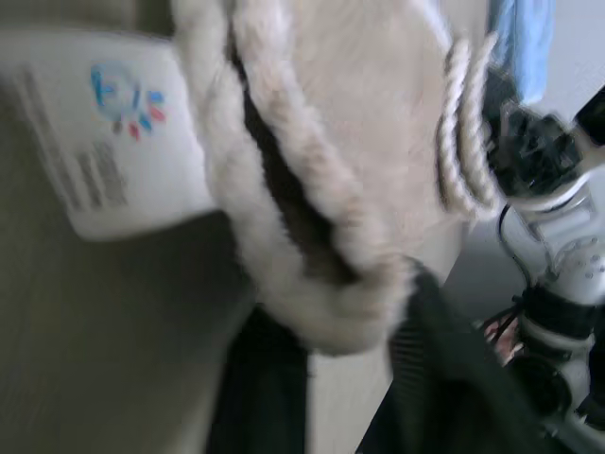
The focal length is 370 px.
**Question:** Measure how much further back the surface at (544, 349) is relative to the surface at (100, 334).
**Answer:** about 30.7 centimetres

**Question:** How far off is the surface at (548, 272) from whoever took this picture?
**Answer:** about 35.6 centimetres

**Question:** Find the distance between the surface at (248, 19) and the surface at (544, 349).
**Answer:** about 43.1 centimetres

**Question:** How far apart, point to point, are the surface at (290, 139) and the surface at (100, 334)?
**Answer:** about 4.8 centimetres

